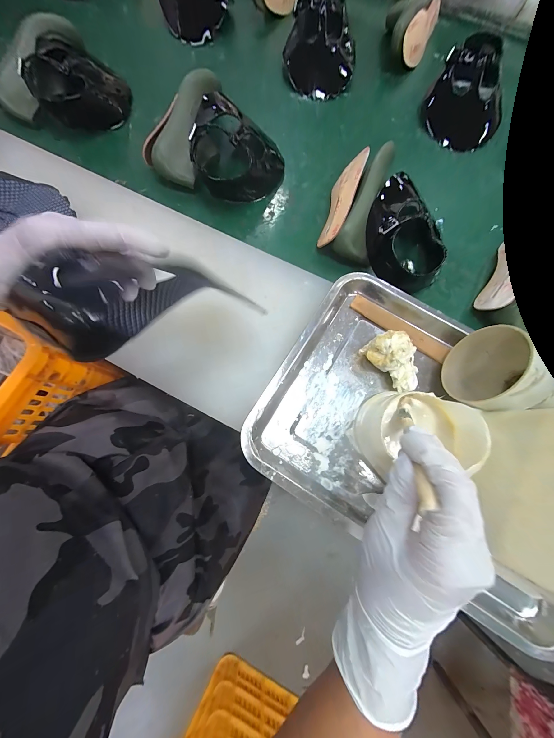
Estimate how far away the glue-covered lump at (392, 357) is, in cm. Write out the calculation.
Opposite edges: (370, 340), (416, 388)
Actual size ≈ 8.3 cm
Size in pixels = √((416 - 370)² + (388 - 340)²) = 66 px
Focal length ≈ 240 px
Depth = focal length · actual size / size in pixels = 240 · 8.3 / 66 = 30.2 cm
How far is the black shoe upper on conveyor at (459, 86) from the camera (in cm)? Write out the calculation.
Opposite edges: (501, 37), (443, 147)
Actual size ≈ 23.0 cm
Size in pixels = √((501 - 443)² + (147 - 37)²) = 124 px
Depth = focal length · actual size / size in pixels = 240 · 23.0 / 124 = 44.5 cm
